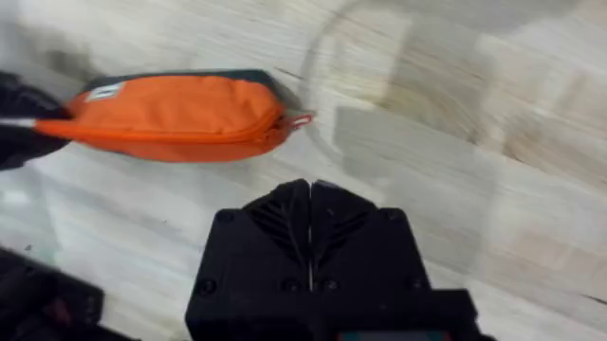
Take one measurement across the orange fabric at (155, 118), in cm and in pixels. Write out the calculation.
Physical size ~ 17.9 cm
Opposite edges: (73, 118), (279, 118)
Size in pixels = 279 - 73 = 206 px
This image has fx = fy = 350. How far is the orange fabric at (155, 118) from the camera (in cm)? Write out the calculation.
Depth = focal length * physical size / size in pixels = 350 * 17.9 / 206 = 30.4 cm
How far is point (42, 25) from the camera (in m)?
0.365
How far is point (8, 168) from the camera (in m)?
0.300
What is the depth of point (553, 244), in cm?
35.0
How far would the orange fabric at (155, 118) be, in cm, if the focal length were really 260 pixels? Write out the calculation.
Depth = focal length * physical size / size in pixels = 260 * 17.9 / 206 = 22.6 cm
